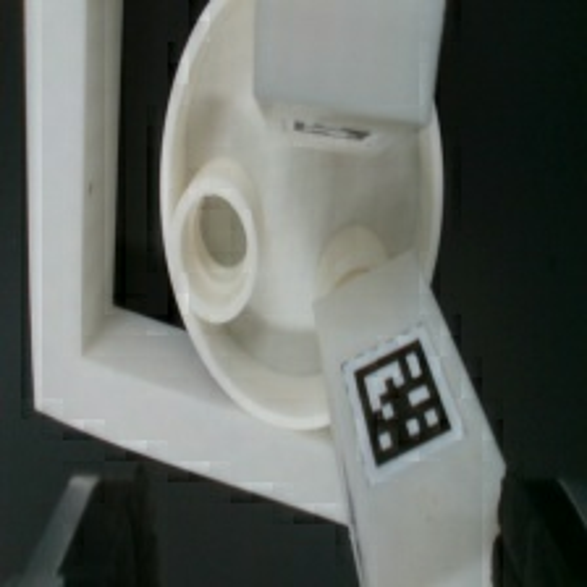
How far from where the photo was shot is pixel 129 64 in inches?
6.67

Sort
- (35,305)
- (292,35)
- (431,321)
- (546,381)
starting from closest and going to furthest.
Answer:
(292,35), (431,321), (35,305), (546,381)

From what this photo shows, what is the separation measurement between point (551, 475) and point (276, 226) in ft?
0.508

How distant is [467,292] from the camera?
18.7 cm

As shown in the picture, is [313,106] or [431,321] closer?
[313,106]

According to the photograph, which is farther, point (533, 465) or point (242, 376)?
point (533, 465)

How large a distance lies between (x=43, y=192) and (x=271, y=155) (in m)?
0.084

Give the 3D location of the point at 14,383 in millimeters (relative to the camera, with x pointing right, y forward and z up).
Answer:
(-138, 202, -26)

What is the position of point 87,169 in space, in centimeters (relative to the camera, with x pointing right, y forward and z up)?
(-7.8, 15.4, 2.5)

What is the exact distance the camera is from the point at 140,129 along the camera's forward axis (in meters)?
0.175

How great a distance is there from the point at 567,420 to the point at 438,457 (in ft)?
0.448

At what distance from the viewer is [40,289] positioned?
160mm

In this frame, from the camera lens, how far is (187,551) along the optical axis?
222 mm

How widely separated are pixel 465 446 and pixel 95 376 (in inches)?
5.45

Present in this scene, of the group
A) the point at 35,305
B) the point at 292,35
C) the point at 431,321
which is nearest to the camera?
the point at 292,35

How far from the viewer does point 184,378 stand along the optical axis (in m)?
0.172

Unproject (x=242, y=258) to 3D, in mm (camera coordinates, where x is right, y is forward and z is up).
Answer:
(-24, 180, 8)

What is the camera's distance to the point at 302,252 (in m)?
0.176

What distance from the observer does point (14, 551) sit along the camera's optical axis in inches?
8.90

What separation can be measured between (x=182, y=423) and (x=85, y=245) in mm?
54

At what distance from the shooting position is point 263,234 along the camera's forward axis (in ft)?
0.568

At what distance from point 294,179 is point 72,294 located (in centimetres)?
9.0

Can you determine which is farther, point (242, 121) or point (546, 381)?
point (546, 381)
